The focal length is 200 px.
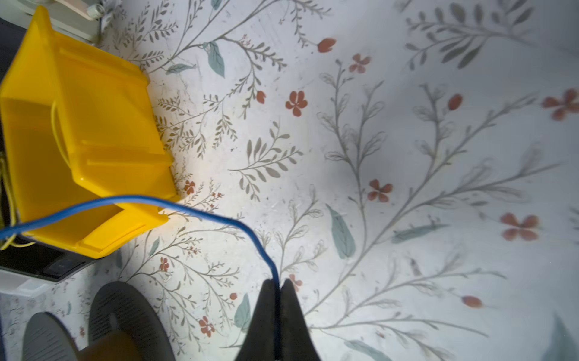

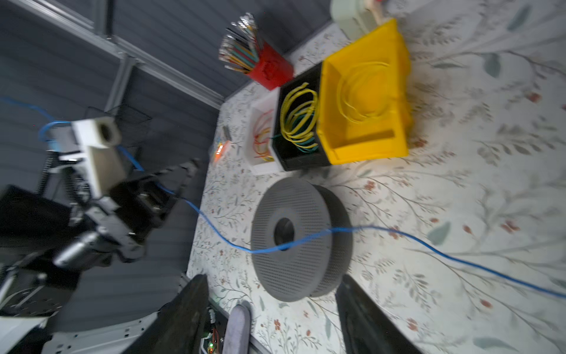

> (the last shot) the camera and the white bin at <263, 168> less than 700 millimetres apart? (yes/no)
yes
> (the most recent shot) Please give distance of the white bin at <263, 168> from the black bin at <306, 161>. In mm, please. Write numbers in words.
one hundred thirty-nine millimetres
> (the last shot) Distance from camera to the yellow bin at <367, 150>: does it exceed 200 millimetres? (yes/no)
yes
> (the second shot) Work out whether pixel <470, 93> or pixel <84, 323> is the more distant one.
pixel <84, 323>
